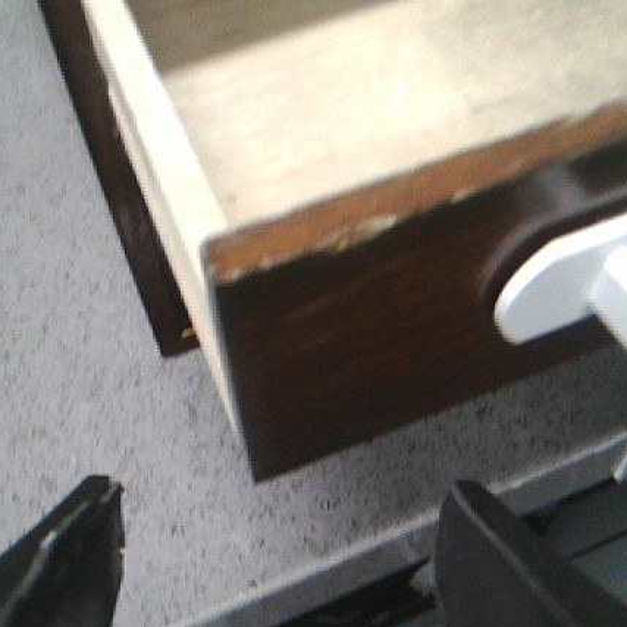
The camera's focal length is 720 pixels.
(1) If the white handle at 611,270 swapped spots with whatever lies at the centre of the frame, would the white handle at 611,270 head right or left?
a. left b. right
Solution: a
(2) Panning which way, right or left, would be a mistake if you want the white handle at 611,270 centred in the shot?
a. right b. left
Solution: b
